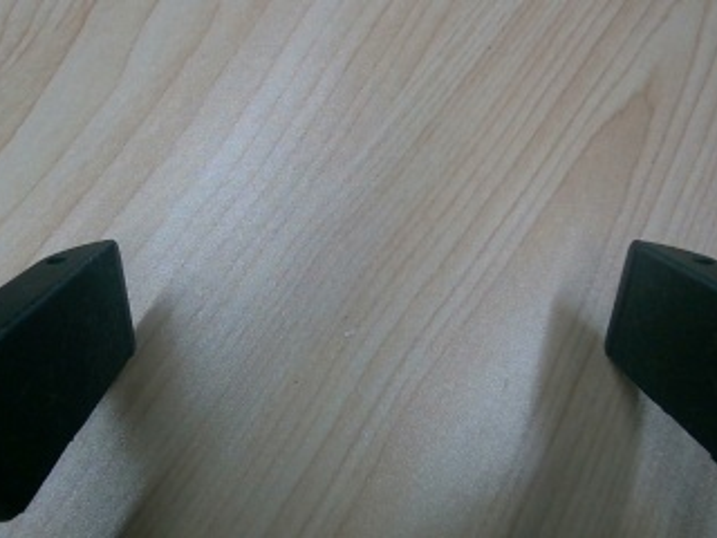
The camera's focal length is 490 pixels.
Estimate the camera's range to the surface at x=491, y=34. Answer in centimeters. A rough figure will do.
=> 13 centimeters.
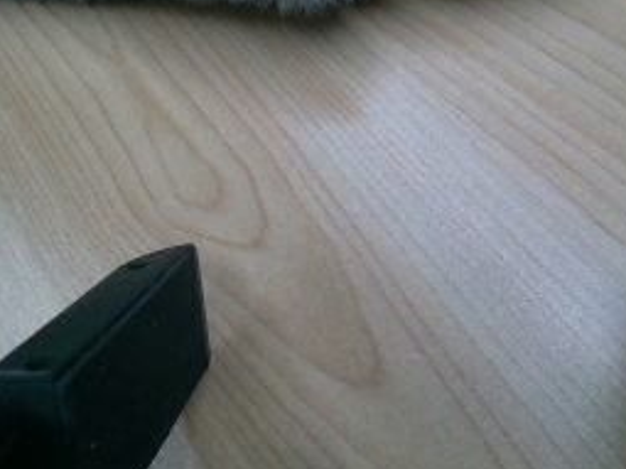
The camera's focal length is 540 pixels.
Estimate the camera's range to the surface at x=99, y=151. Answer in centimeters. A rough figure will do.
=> 13 centimeters.
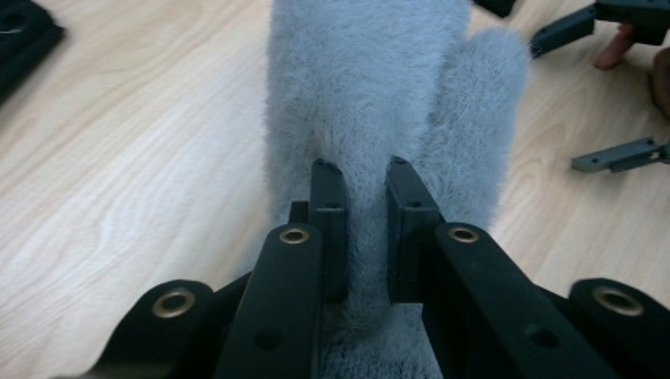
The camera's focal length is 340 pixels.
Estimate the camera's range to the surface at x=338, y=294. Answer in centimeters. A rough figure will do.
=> 9 centimeters.
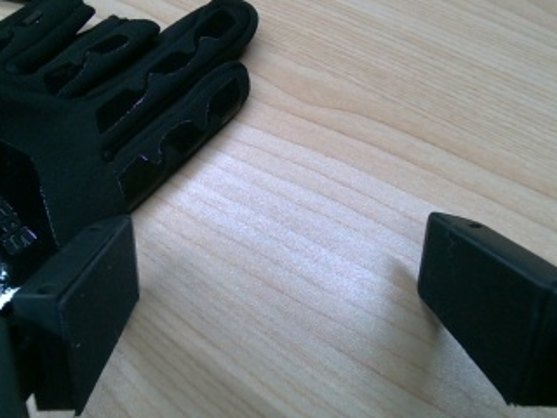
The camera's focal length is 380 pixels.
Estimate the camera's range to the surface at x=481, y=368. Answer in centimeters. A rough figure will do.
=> 8 centimeters.
